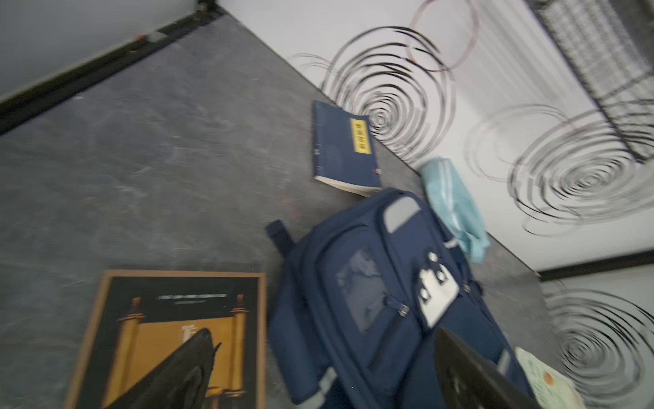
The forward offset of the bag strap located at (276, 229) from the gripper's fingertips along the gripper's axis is 0.213 m.
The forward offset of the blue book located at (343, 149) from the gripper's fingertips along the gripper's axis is 0.386 m.
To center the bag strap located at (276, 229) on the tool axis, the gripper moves 0.065 m to the left and 0.080 m down.
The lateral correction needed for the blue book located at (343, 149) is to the right.
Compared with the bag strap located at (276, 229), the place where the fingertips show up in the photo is lower.
